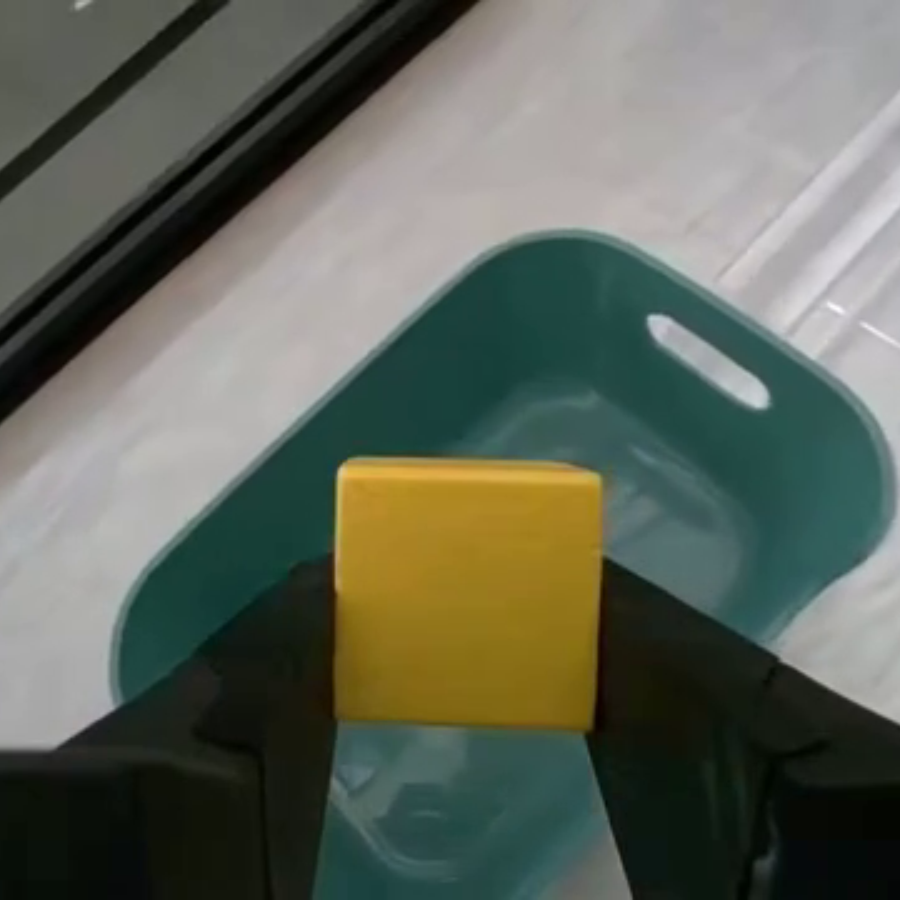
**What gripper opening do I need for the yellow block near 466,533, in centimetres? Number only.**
2.9

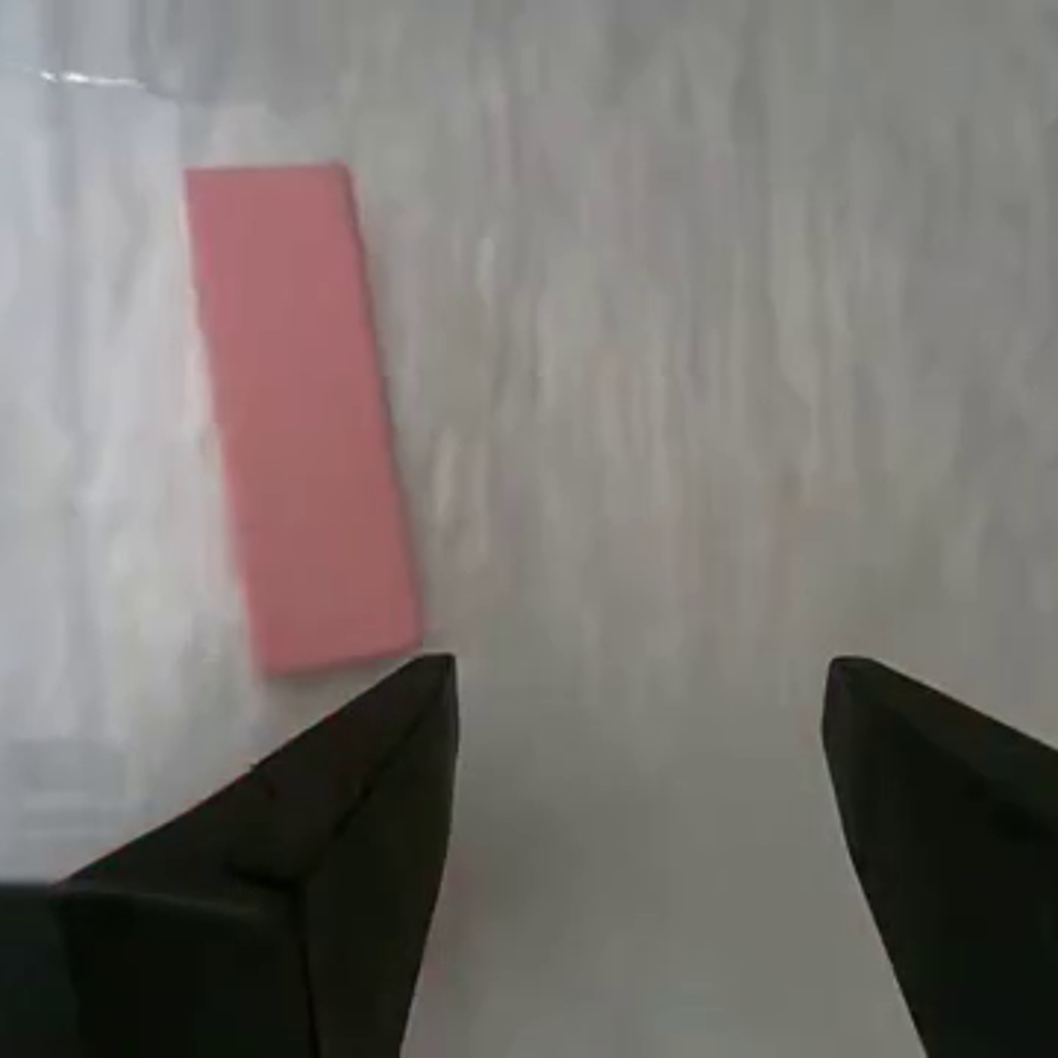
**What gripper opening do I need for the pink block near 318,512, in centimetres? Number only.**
2.4

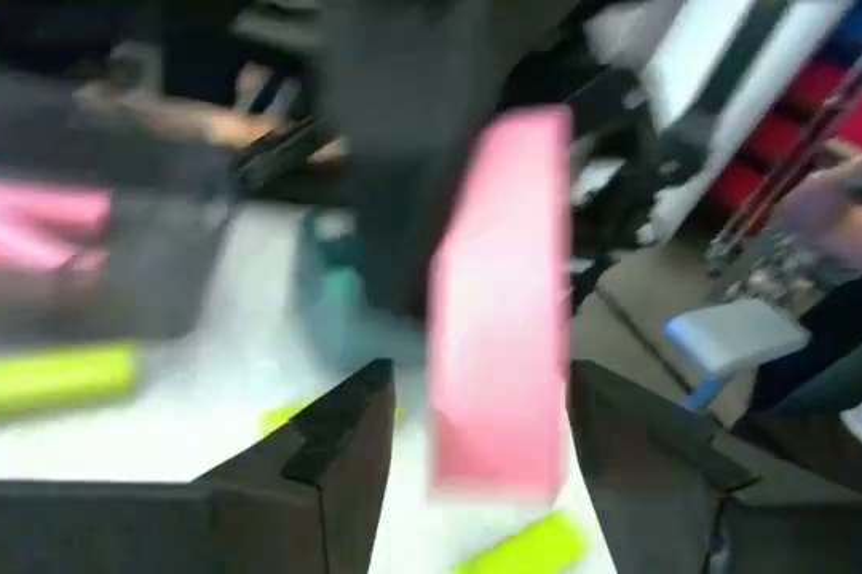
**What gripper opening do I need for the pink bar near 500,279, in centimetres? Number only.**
2.7

